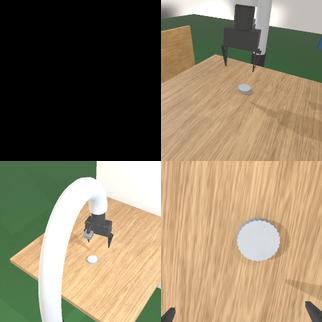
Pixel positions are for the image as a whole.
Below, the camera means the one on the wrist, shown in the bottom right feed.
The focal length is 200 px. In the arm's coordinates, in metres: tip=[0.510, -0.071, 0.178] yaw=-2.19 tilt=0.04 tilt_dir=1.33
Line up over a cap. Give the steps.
Cap: pixel (258, 239)
Where the gripper would land: (240, 251)
Error right in the image ≈ 0.021 m
Error up in the image ≈ 0.020 m
Image right, in the arm's axes = (cos(yaw), sin(yaw)) = (cos(-2.19), sin(-2.19)) = (-0.580, -0.814)
Image up, in the arm's axes = (-sin(yaw), cos(yaw)) = (0.814, -0.580)
Move = error right · image right + error up · image up = 0.021 · (-0.580, -0.814) + 0.020 · (0.814, -0.580) = (0.004, -0.029) m
New position = tip + move = (0.510, -0.071) + (0.004, -0.029) = (0.514, -0.100) m
Distance to move = √(0.004² + (-0.029)²) = 0.029 m
Lined up already (within 0.02 m)? 0.029 ≥ 0.02, so no
